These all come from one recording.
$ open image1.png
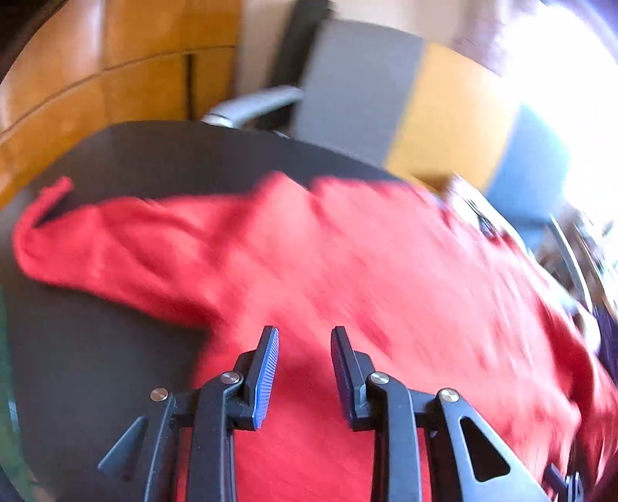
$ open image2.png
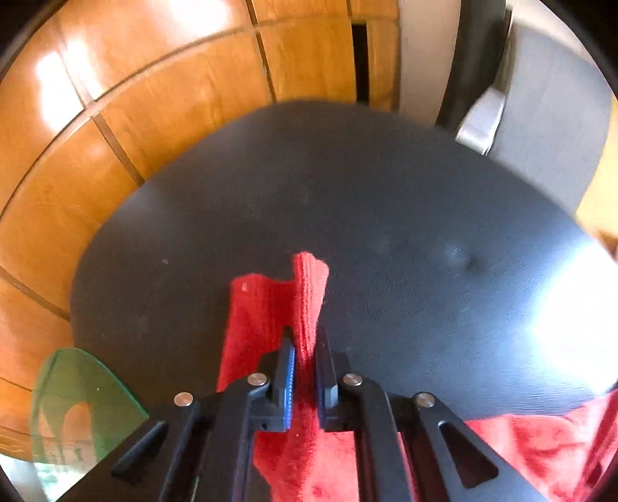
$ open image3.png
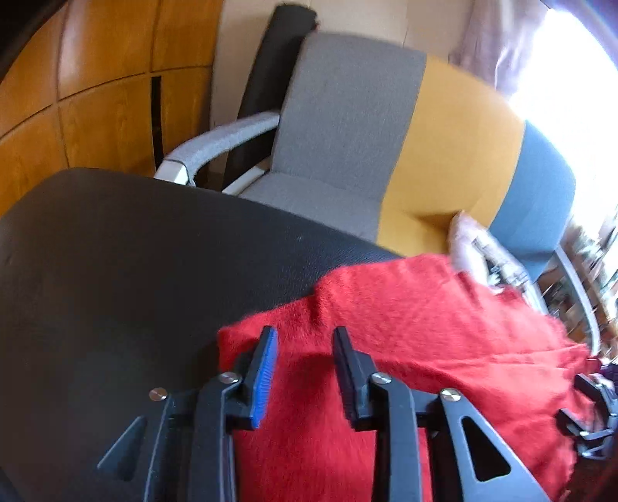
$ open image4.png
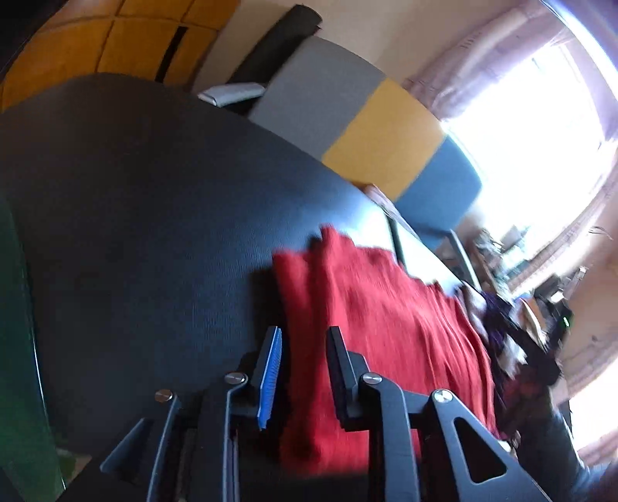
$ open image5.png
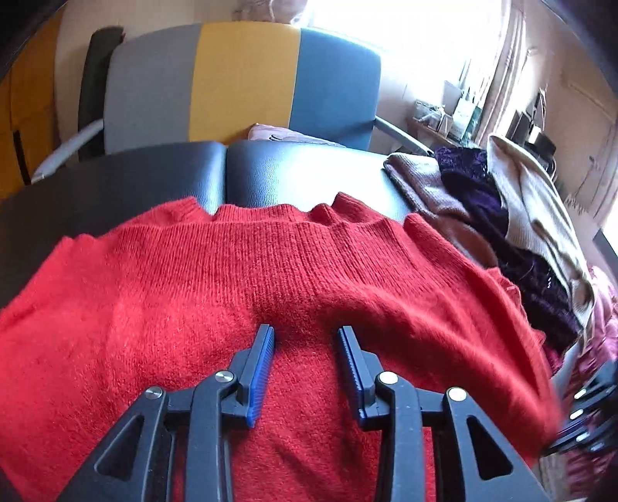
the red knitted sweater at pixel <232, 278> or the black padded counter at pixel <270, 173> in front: the red knitted sweater
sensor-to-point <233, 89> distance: 65.0 cm
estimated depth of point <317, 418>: 9.3 cm
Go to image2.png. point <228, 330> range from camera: 14.7 cm
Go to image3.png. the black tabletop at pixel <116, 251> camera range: 19.0 cm
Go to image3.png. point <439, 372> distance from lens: 14.0 cm
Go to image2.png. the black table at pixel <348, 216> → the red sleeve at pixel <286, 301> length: 8.8 cm
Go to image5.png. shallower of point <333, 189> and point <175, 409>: point <175, 409>
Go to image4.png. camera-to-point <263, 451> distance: 13.2 cm
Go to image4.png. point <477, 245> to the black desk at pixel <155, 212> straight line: 177.3 cm
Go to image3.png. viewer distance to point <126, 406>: 10.6 cm
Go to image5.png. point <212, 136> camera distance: 74.6 cm
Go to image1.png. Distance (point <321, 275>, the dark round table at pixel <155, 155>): 31.2 cm
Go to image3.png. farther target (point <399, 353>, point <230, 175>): point <230, 175>
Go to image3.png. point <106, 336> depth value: 13.4 cm
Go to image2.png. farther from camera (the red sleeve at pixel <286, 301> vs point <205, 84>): point <205, 84>
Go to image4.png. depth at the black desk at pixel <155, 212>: 19.4 cm
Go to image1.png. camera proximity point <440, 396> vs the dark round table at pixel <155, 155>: point <440, 396>
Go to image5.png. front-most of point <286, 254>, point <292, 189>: point <286, 254>
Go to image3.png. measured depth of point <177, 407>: 6.7 cm
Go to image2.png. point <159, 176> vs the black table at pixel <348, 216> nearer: the black table at pixel <348, 216>
